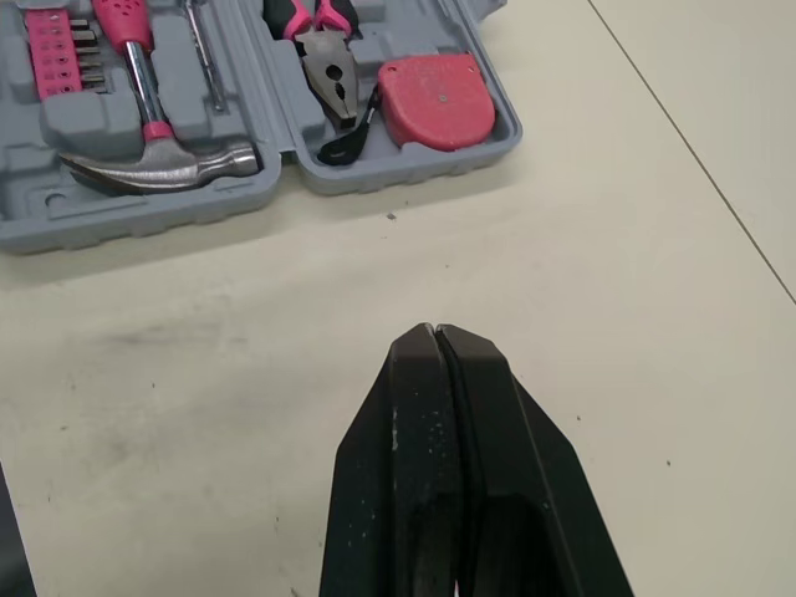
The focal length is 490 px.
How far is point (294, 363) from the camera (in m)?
0.205
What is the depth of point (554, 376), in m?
0.232
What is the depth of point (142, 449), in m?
0.181
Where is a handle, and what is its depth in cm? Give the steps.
Position in the image: (289, 19)
Opposite edges: (265, 19), (311, 19)
Size in pixels = 311 − 265 = 46 px
Actual size ≈ 2.3 cm
Distance = focal length × actual size / size in pixels = 490 × 2.3 / 46 = 24.5 cm
